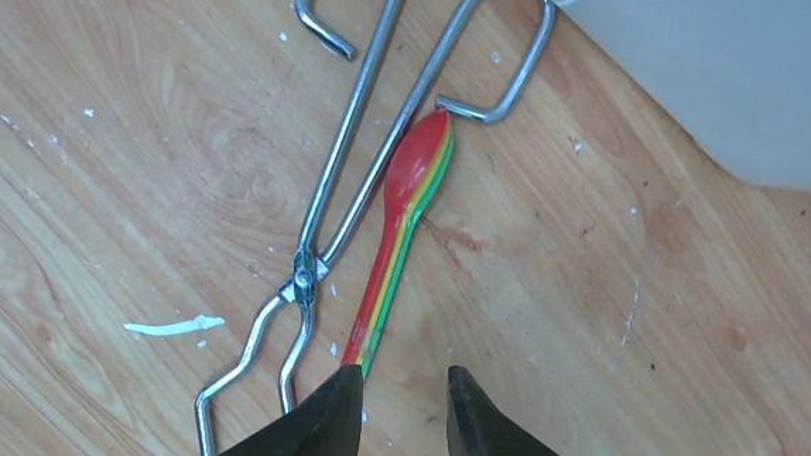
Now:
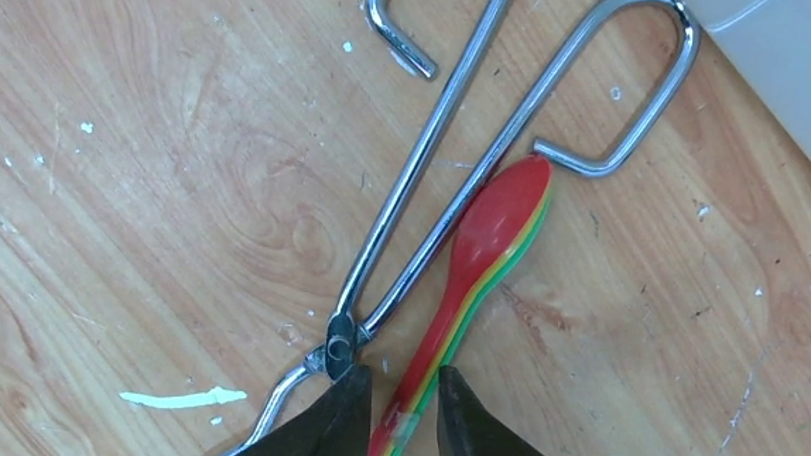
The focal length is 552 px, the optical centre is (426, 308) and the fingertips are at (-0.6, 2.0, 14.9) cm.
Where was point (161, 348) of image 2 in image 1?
[155, 285]
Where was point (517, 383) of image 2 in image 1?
[442, 298]
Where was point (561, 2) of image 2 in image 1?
out of view
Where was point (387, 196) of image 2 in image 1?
[329, 151]
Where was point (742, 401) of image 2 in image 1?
[633, 304]
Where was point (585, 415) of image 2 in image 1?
[502, 323]
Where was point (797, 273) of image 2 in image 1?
[663, 192]
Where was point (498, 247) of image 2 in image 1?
[417, 187]
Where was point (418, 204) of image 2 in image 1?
[353, 155]
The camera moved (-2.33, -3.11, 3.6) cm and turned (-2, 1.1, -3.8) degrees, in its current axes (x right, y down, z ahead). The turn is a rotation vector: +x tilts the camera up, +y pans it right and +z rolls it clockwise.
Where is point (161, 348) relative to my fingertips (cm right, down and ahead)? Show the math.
In image 1: (155, 285)
Lens distortion: small
Corrected for the turn = (155, 285) rotated by (2, -1.1, 3.8) degrees = (144, 247)
Disparity in y = 247 - 348 = -101 px
Pixels from centre = 247 - 308 = -61 px
Depth = (focal length * move down - pixels from centre * move ahead) / disparity = (552 * (-3.11) - (-61) * 3.6) / (-101) = (-1716.72 - (-219.6)) / (-101) = -1497.12 / (-101) = 14.8 cm
Right of the camera = (x - centre x) * depth / focal length = (161 - 426) * 14.8 / 552 = -7.1 cm
Down from the camera = (y - centre y) * depth / focal length = (348 - 308) * 14.8 / 552 = 1.1 cm
From the fingertips = (right, down, depth) - fingertips = (-7.1, 1.1, 14.8) - (-0.6, 2.0, 14.9) = (-6.5, -0.9, -0.1) cm
Would the fingertips close on that exact spot? no
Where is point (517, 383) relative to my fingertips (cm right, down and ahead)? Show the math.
In image 1: (442, 298)
Lens distortion: small
Corrected for the turn = (442, 298) rotated by (2, -1.1, 3.8) degrees = (433, 279)
Disparity in y = 279 - 383 = -104 px
Pixels from centre = 279 - 308 = -29 px
Depth = (focal length * move down - pixels from centre * move ahead) / disparity = (552 * (-3.11) - (-29) * 3.6) / (-104) = (-1716.72 - (-104.4)) / (-104) = -1612.32 / (-104) = 15.5 cm
Right of the camera = (x - centre x) * depth / focal length = (517 - 426) * 15.5 / 552 = 2.6 cm
Down from the camera = (y - centre y) * depth / focal length = (383 - 308) * 15.5 / 552 = 2.1 cm
From the fingertips = (right, down, depth) - fingertips = (2.6, 2.1, 15.5) - (-0.6, 2.0, 14.9) = (3.2, 0.1, 0.6) cm
Would the fingertips close on that exact spot? maybe
